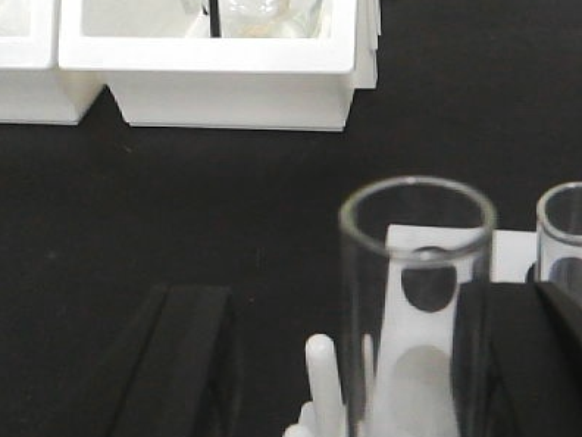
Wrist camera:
In the depth comparison of the spot at pixel column 169, row 424 and the spot at pixel column 137, row 252, the closer one is the spot at pixel column 169, row 424.
From the camera's viewpoint, the closer of the spot at pixel column 327, row 214 and the spot at pixel column 135, row 393 is the spot at pixel column 135, row 393.
Between the spot at pixel column 454, row 84 and the spot at pixel column 404, row 399, the one closer to the camera is the spot at pixel column 404, row 399.
In camera coordinates, the spot at pixel column 182, row 337 has a depth of 9.7 cm.
The distance of the spot at pixel column 454, row 84 from the spot at pixel column 169, row 424 is about 36.7 cm.
The distance from the spot at pixel column 182, row 337 to the spot at pixel column 137, row 252 is 25.8 cm.
The direct distance between the spot at pixel column 327, row 214 and the spot at pixel column 404, row 399 works out to 25.4 cm.
